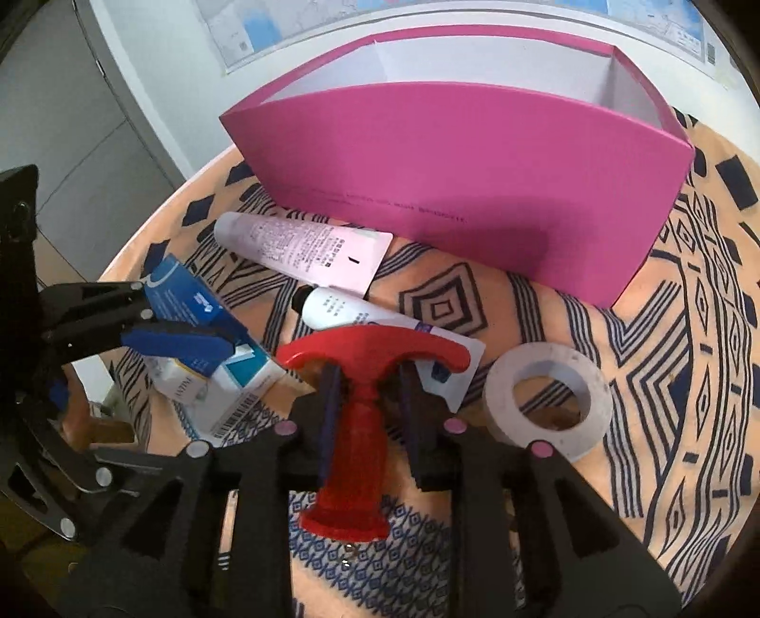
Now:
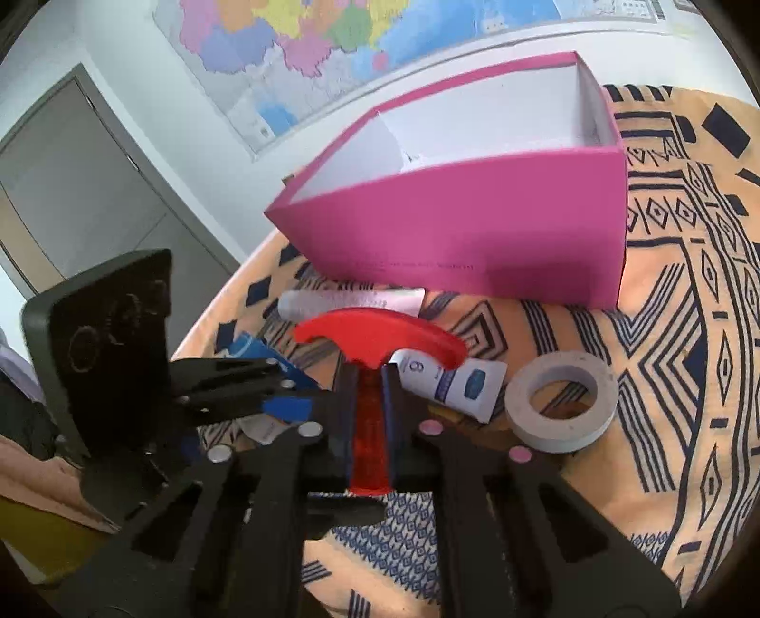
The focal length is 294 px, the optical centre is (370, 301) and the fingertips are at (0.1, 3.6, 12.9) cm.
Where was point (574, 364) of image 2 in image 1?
[566, 363]
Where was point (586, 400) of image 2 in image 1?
[571, 406]
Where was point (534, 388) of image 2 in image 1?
[517, 381]
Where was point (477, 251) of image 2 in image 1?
[471, 204]
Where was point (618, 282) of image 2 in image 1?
[627, 281]
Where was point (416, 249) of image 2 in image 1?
[396, 188]
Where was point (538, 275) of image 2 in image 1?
[538, 249]
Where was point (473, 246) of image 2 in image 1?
[468, 198]
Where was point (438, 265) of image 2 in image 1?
[419, 210]
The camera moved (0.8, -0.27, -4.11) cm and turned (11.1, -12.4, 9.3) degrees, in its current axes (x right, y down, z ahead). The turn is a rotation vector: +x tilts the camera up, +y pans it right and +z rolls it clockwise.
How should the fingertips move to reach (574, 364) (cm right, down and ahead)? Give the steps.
Same point in image 1: (566, 363)
Lens distortion: noticeable, but triangulation still works here
With the camera's turn undone = (566, 363) rotated by (-11.1, 12.4, -9.3) degrees = (708, 397)
Parallax in x = 708 - 574 = 134 px
Pixels from centre = 708 - 370 = 338 px
Depth = (focal length * move right - pixels from centre * move ahead) / parallax = (294 * 0.8 - 338 * (-4.11)) / 134 = (235.2 - (-1389.18)) / 134 = 1624.38 / 134 = 12.1 cm
Right of the camera ~ 10.4 cm
Down from the camera ~ 3.2 cm
Offset = (right, down, depth) - fingertips = (10.4, 3.2, 12.1) - (0.1, 3.6, 12.9) = (10.3, -0.4, -0.8) cm
Between the fingers? no
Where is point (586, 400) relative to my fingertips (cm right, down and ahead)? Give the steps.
Same point in image 1: (571, 406)
Lens distortion: noticeable, but triangulation still works here
With the camera's turn undone = (571, 406) rotated by (-11.1, 12.4, -9.3) degrees = (737, 456)
Parallax in x = 737 - 586 = 151 px
Pixels from centre = 737 - 370 = 367 px
Depth = (focal length * move right - pixels from centre * move ahead) / parallax = (294 * 0.8 - 367 * (-4.11)) / 151 = (235.2 - (-1508.37)) / 151 = 1743.57 / 151 = 11.5 cm
Right of the camera ~ 11.1 cm
Down from the camera ~ 5.1 cm
Offset = (right, down, depth) - fingertips = (11.1, 5.1, 11.5) - (0.1, 3.6, 12.9) = (11.0, 1.5, -1.4) cm
Between the fingers? no
